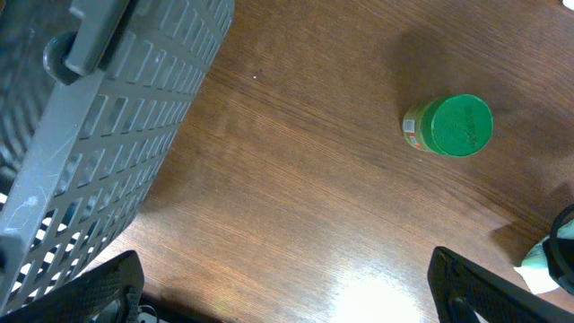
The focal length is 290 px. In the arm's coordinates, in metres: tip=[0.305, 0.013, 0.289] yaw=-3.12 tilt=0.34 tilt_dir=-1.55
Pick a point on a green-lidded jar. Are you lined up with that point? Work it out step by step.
Green-lidded jar: at (453, 127)
Where the gripper would land: (287, 162)
Offset right in the image ≈ 0.174 m
Offset up in the image ≈ 0.049 m
Image right, in the arm's axes = (cos(yaw), sin(yaw)) = (cos(-3.12), sin(-3.12)) = (-1.000, -0.022)
Image up, in the arm's axes = (-sin(yaw), cos(yaw)) = (0.022, -1.000)
Move = offset right × image right + offset up × image up = 0.174 × (-1.000, -0.022) + 0.049 × (0.022, -1.000) = (-0.173, -0.053) m
New position = tip + move = (0.305, 0.013) + (-0.173, -0.053) = (0.132, -0.040) m
Distance to move = √((-0.173)² + (-0.053)²) = 0.181 m
Lined up (within 0.02 m)? 0.181 ≥ 0.02, so no
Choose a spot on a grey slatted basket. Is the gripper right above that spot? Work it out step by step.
Grey slatted basket: at (90, 135)
Where the gripper would land: (287, 162)
Offset right in the image ≈ -0.115 m
Offset up in the image ≈ 0.039 m
Image right, in the arm's axes = (cos(yaw), sin(yaw)) = (cos(-3.12), sin(-3.12)) = (-1.000, -0.022)
Image up, in the arm's axes = (-sin(yaw), cos(yaw)) = (0.022, -1.000)
Move = offset right × image right + offset up × image up = -0.115 × (-1.000, -0.022) + 0.039 × (0.022, -1.000) = (0.116, -0.036) m
New position = tip + move = (0.305, 0.013) + (0.116, -0.036) = (0.421, -0.023) m
Distance to move = √(0.116² + (-0.036)²) = 0.121 m
Lined up (within 0.02 m)? 0.121 ≥ 0.02, so no
